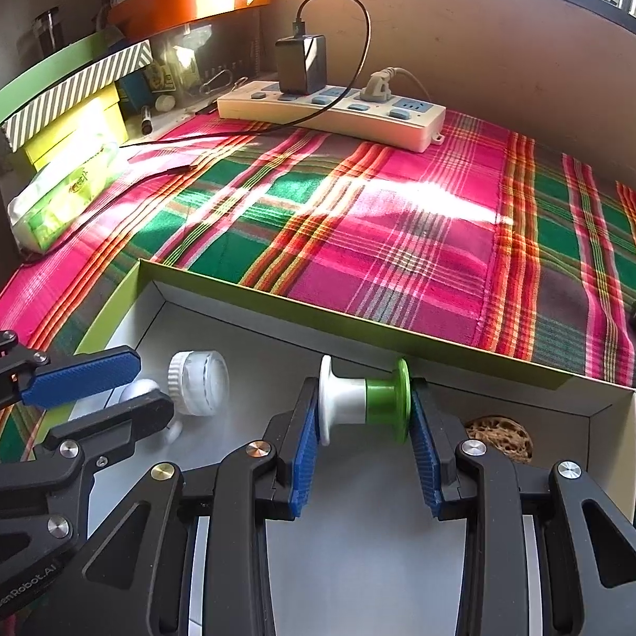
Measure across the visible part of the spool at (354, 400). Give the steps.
Real span ≈ 2.9 cm
Edges: (318, 400), (410, 400)
Span in the image = 410 - 318 = 92 px
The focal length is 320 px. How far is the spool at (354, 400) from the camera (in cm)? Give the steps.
Distance = focal length × real span / span in the image = 320 × 2.9 / 92 = 10.1 cm
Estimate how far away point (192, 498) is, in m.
0.061
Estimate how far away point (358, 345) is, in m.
0.129
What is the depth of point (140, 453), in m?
0.111
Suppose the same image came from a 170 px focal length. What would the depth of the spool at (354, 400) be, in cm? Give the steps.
Distance = focal length × real span / span in the image = 170 × 2.9 / 92 = 5.4 cm
